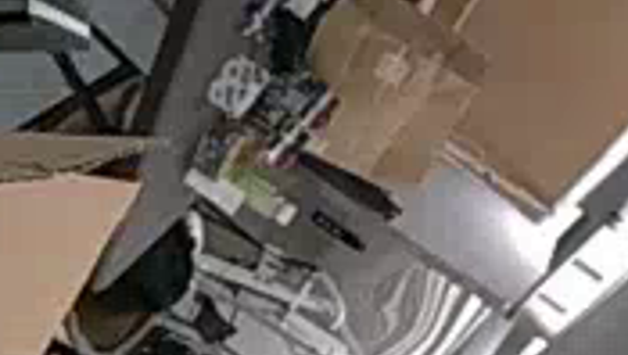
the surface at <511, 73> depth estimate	352.4 cm
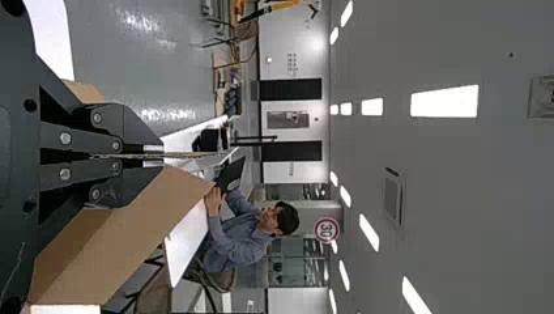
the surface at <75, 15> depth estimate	162.7 cm
